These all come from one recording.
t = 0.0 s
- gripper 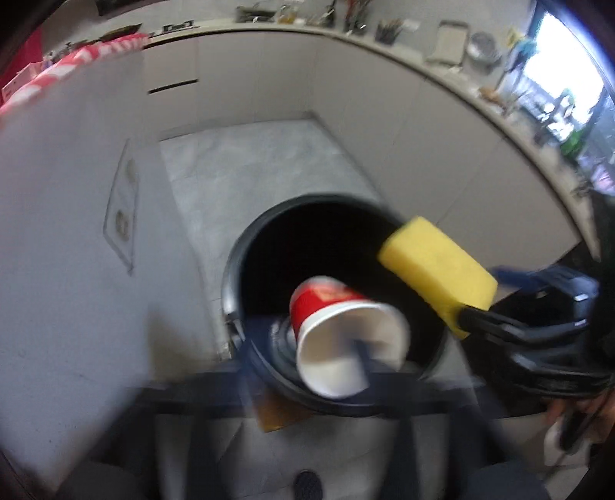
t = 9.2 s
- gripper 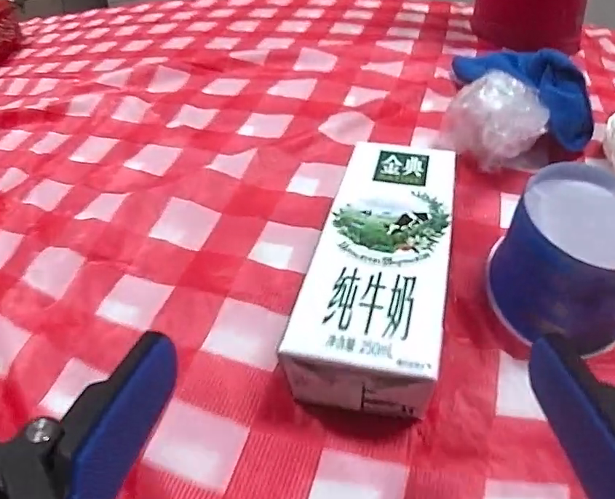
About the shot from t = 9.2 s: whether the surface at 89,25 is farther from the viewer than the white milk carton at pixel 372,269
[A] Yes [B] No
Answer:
A
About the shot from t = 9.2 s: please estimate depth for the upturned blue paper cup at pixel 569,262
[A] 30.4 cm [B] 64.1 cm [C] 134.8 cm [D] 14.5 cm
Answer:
D
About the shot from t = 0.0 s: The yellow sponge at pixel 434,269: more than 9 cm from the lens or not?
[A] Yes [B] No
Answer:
A
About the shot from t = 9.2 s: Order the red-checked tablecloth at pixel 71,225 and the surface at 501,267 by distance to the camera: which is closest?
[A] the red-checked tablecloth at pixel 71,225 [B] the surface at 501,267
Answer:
B
